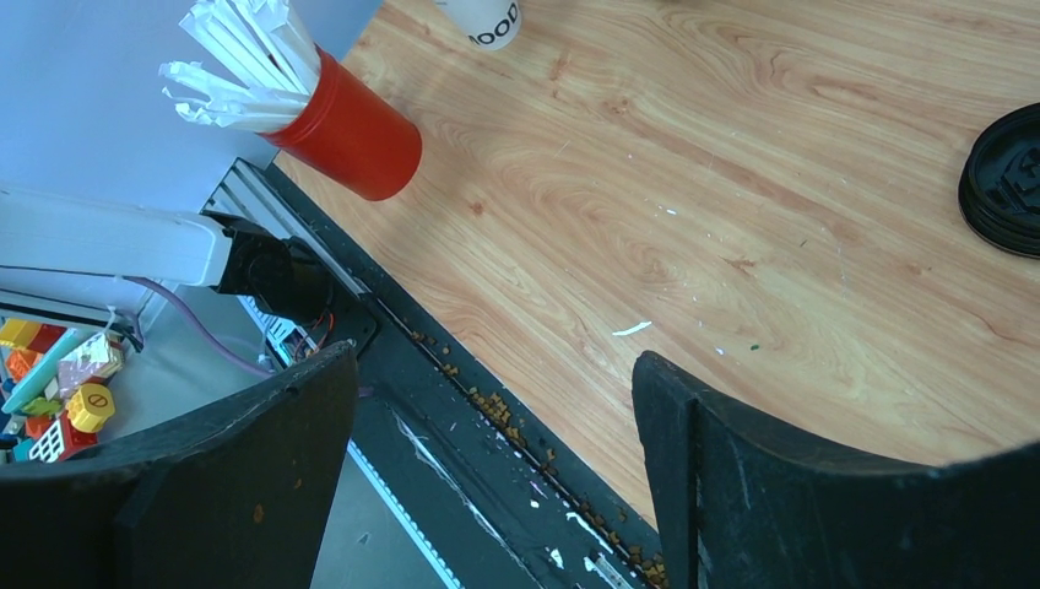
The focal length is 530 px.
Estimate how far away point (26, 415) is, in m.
0.800
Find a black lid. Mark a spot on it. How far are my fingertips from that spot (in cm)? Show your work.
Where the fingertips would meet: at (493, 355), depth ≈ 14.9 cm
Black lid: at (1002, 168), depth ≈ 32.9 cm
Forward = object depth − fingertip depth = 32.9 − 14.9 = 18.0 cm
Right of the fingertips ≈ 31.4 cm
Down from the fingertips ≈ -9.6 cm
Total distance = √(forward² + right² + down²) = √(18.0² + 31.4² + (-9.6)²) = 37.4 cm
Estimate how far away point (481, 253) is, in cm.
53.1
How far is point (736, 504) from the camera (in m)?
0.077
